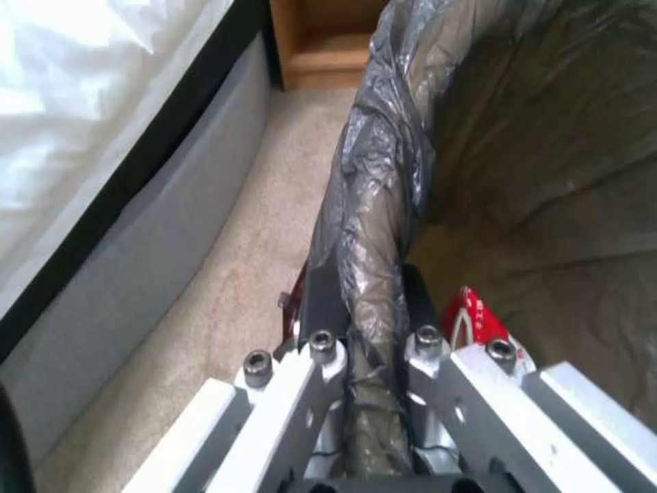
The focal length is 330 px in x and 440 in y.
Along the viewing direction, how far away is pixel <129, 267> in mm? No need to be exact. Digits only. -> 573
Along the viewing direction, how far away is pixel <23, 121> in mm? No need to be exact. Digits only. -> 378
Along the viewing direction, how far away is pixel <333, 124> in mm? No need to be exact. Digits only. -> 1035
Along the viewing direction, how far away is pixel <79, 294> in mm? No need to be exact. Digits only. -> 498
